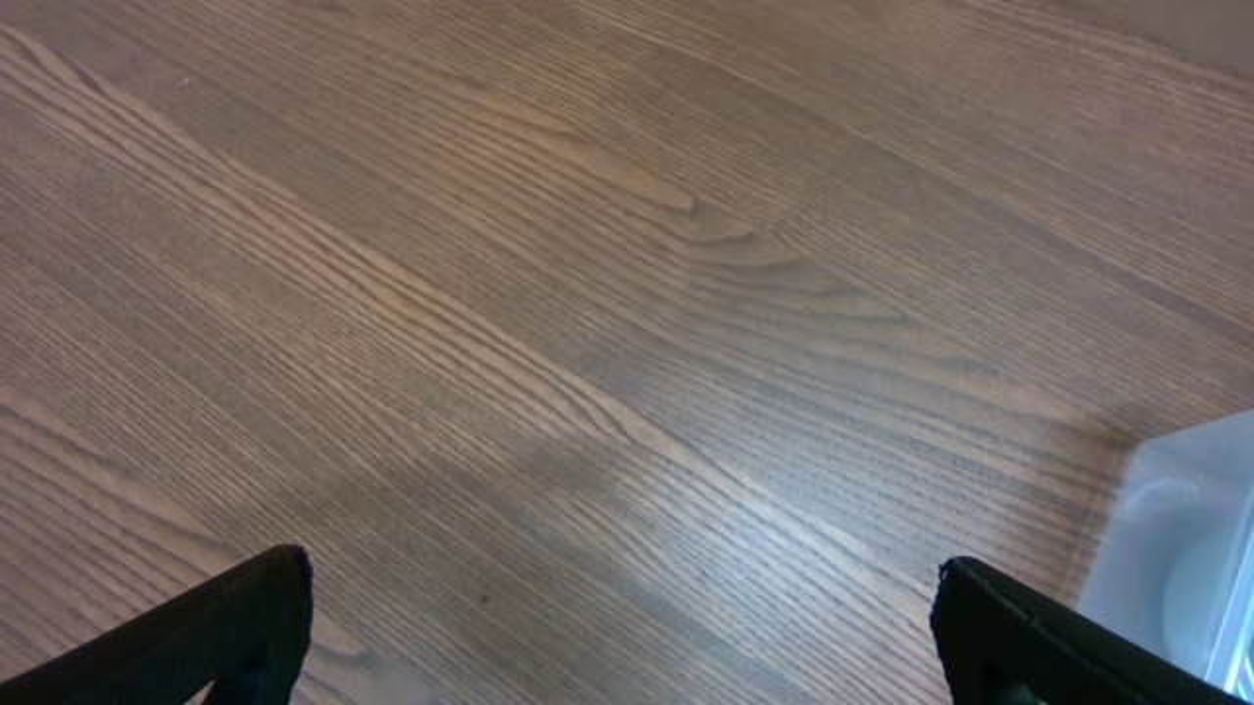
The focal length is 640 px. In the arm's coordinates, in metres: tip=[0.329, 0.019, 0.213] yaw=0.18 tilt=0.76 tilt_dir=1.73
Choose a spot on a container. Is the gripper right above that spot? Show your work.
Container: at (1168, 588)
Spot straight below the gripper: (614, 562)
Gap right in the picture ≈ 0.264 m
Gap up in the picture ≈ -0.011 m
Picture right, in the arm's axes = (cos(yaw), sin(yaw)) = (cos(0.18), sin(0.18)) = (0.984, 0.179)
Picture up, in the arm's axes = (-sin(yaw), cos(yaw)) = (-0.179, 0.984)
Move = gap right × picture right + gap up × picture up = 0.264 × (0.984, 0.179) + (-0.011) × (-0.179, 0.984) = (0.262, 0.036) m
New position = tip + move = (0.329, 0.019) + (0.262, 0.036) = (0.591, 0.055) m
Distance to move = √(0.262² + 0.036²) = 0.264 m
Lined up (within 0.02 m)? 0.264 ≥ 0.02, so no
